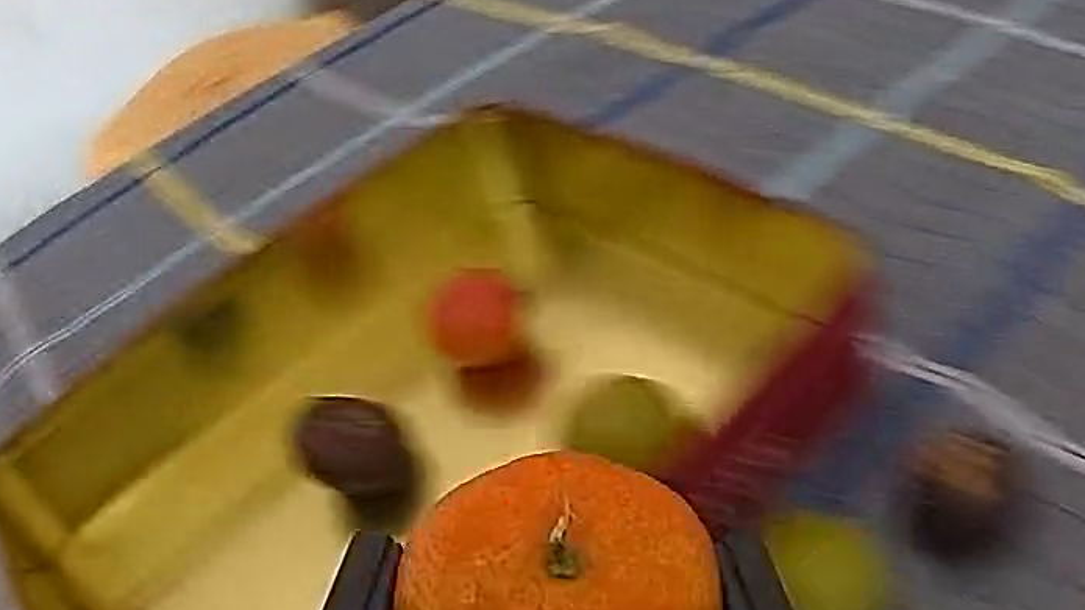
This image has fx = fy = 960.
When the red fruit at (478,315) is spotted before the green fruit at (834,568) during a straight side-to-side glance across the photo, toward which side, left or right, is the glance moving?
right
If the arm slides the green fruit at (834,568) to the right in the image, does that move it toward or away from the red fruit at (478,315)?
away from
If this scene were split into depth-ordered layers for compositing, would the layer for the red fruit at (478,315) sit below the layer for the green fruit at (834,568)?
yes
To drag a selection box from the center of the green fruit at (834,568) to the center of the red fruit at (478,315) in top-origin pixel coordinates, would the y displacement be positive or negative?
negative
